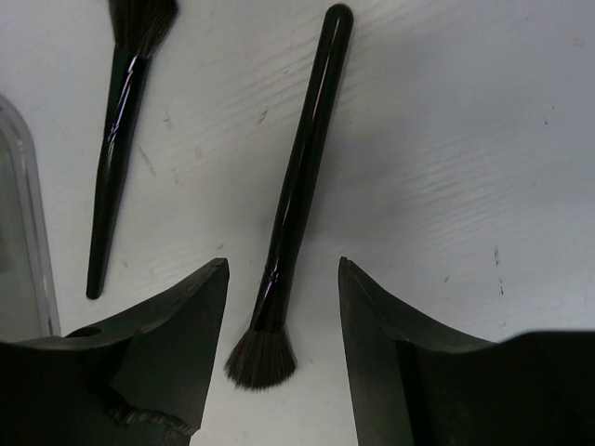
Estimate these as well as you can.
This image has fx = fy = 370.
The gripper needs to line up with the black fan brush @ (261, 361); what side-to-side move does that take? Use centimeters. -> For the black fan brush @ (261, 361): 1.3 cm to the left.
